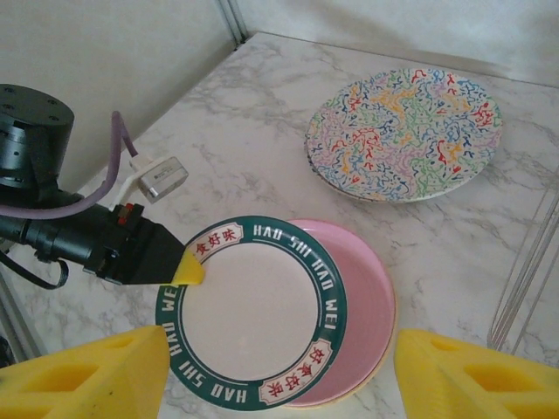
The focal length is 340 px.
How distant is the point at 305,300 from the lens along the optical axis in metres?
0.323

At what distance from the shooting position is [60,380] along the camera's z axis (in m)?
0.071

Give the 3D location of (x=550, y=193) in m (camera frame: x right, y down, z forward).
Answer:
(0.307, -0.022, 0.385)

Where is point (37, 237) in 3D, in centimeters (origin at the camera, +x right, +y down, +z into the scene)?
(-19.7, 2.1, 27.7)

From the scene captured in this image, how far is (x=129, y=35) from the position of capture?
676 millimetres

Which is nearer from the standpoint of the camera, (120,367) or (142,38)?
(120,367)

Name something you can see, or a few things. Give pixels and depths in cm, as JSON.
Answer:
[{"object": "green-rimmed plate", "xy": [253, 310], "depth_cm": 32.6}]

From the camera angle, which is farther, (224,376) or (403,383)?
(224,376)

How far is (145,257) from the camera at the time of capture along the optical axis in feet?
0.997

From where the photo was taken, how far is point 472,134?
44.0 cm

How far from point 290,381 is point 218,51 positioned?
0.783 metres

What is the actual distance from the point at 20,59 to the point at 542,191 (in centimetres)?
79.0

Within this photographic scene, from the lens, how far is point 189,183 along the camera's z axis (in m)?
0.571

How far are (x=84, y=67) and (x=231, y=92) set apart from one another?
27.8 centimetres

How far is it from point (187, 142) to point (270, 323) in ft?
1.398

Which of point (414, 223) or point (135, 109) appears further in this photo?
point (135, 109)

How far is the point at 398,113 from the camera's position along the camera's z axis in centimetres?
49.9

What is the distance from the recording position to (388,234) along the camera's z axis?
41.5 cm
